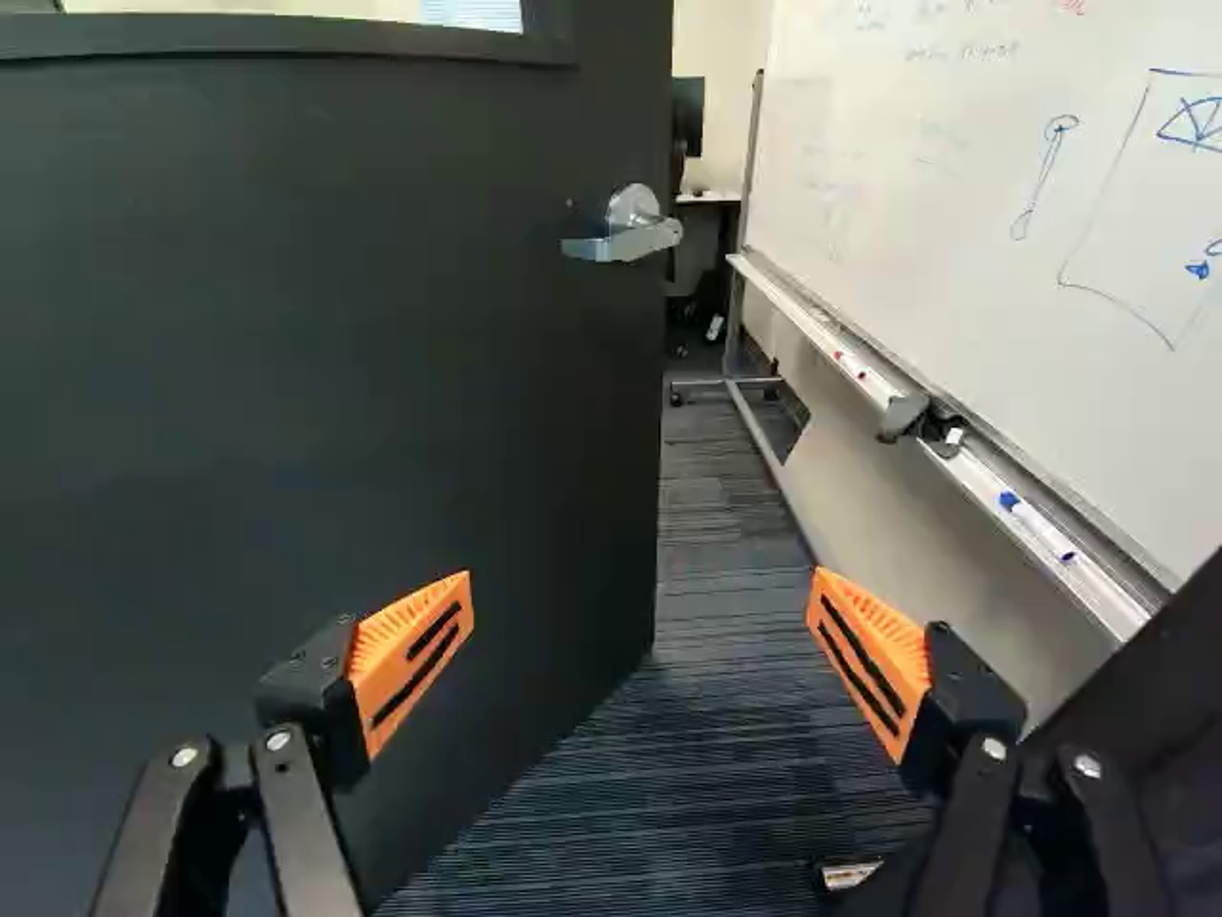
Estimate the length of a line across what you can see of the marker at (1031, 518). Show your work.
Physical size ≈ 11.5 cm
Edge pixels: (1003, 492), (1072, 557)
Size in the image = √((1072 − 1003)² + (557 − 492)²) = 95 px
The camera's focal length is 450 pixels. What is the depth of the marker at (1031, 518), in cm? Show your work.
Depth = focal length × physical size / size in the image = 450 × 11.5 / 95 = 54.5 cm
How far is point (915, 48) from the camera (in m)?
0.786
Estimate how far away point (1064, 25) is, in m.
0.516
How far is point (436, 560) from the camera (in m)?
0.555
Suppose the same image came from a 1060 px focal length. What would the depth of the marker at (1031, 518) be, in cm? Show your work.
Depth = focal length × physical size / size in the image = 1060 × 11.5 / 95 = 128.3 cm
